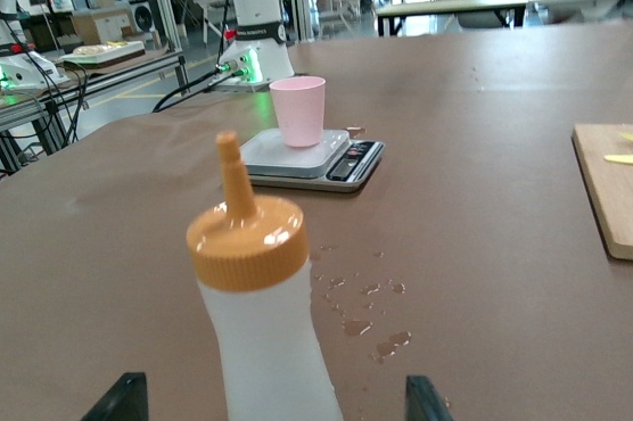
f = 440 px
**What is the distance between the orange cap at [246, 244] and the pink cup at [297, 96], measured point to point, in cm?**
about 42.5 centimetres

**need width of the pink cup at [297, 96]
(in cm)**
about 6.4 centimetres

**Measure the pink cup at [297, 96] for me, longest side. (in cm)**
about 9.9 centimetres

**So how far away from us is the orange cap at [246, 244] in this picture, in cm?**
about 17.7 centimetres

